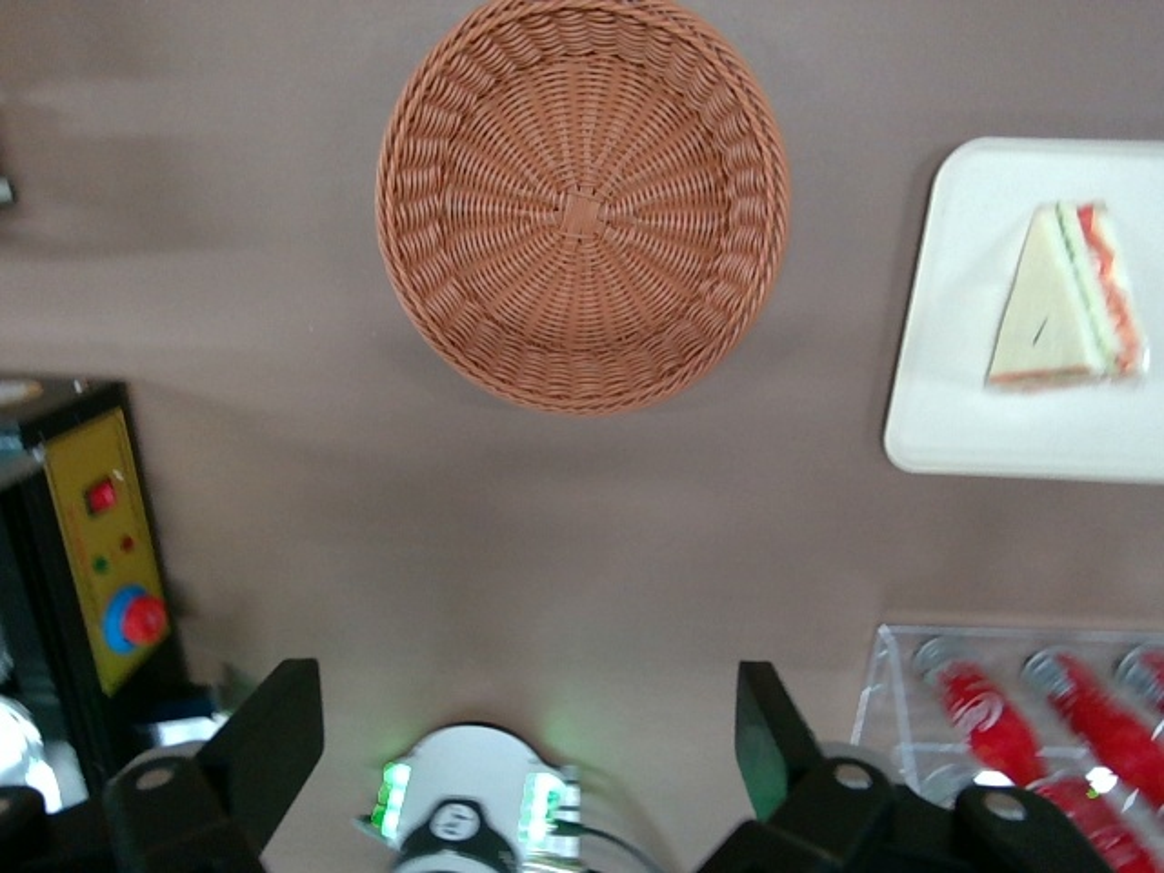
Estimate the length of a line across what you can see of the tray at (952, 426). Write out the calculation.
Physical size ≈ 27.6 cm
Edge pixels: (1023, 477), (1031, 140)
Size in pixels = √((1031 - 1023)² + (477 - 140)²) = 337 px
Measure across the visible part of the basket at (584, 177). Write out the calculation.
Physical size ≈ 28.9 cm
Edge pixels: (377, 207), (788, 207)
Size in pixels = 788 - 377 = 411 px
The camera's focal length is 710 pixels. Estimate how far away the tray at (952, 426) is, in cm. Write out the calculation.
Depth = focal length × physical size / size in pixels = 710 × 27.6 / 337 = 58.1 cm
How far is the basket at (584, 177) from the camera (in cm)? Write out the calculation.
Depth = focal length × physical size / size in pixels = 710 × 28.9 / 411 = 49.9 cm
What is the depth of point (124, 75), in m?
0.526
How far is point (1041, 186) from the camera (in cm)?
53.1
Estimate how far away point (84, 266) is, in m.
0.579
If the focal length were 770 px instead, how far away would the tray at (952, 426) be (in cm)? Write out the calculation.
Depth = focal length × physical size / size in pixels = 770 × 27.6 / 337 = 63.1 cm
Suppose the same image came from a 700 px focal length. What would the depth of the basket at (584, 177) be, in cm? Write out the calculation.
Depth = focal length × physical size / size in pixels = 700 × 28.9 / 411 = 49.2 cm
